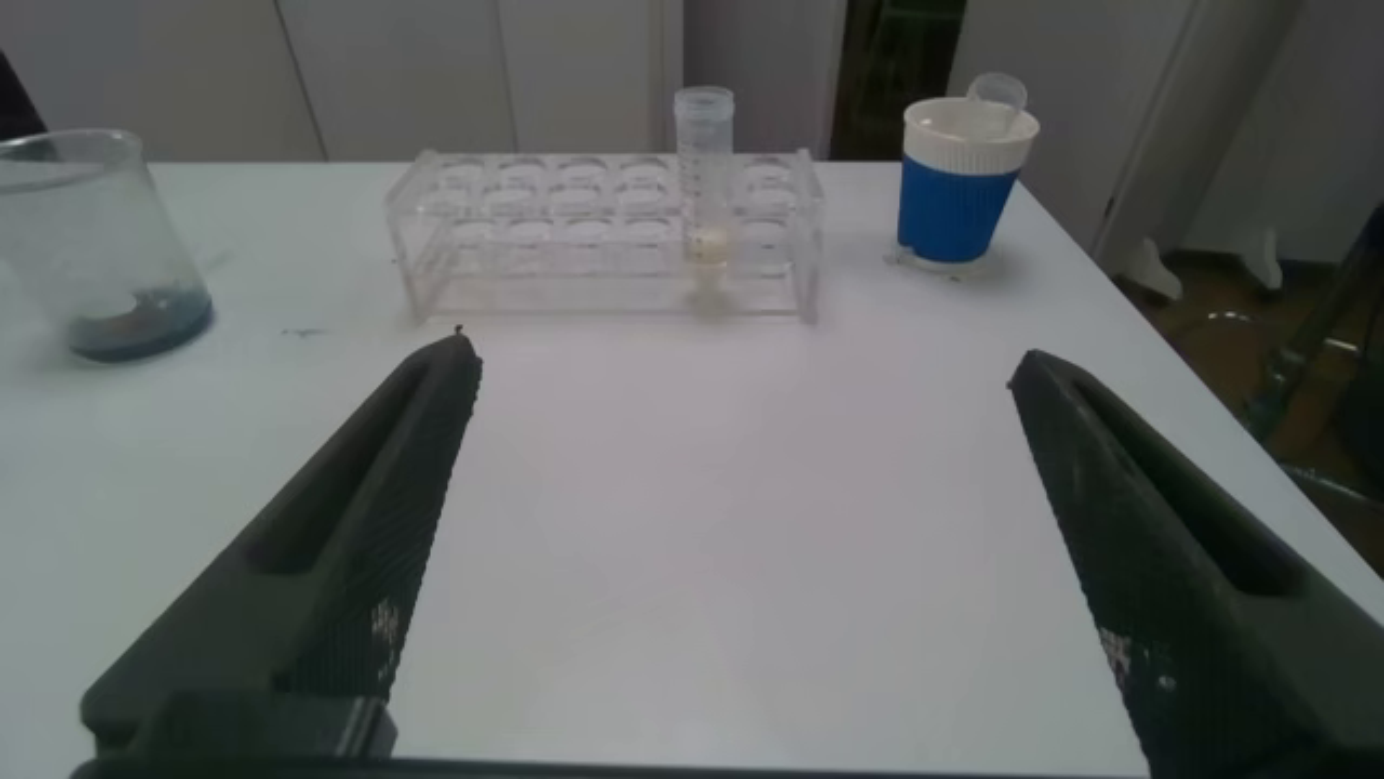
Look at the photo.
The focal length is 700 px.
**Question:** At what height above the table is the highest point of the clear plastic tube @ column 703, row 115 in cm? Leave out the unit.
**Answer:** 11.6

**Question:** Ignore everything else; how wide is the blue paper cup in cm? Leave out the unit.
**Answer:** 6.3

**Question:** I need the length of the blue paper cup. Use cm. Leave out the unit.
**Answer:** 10.2

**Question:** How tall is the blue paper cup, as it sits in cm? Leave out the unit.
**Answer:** 8.8

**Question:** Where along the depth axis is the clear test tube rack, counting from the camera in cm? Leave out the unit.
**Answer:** 39.6

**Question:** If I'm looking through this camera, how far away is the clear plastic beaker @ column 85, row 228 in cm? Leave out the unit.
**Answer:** 33.9

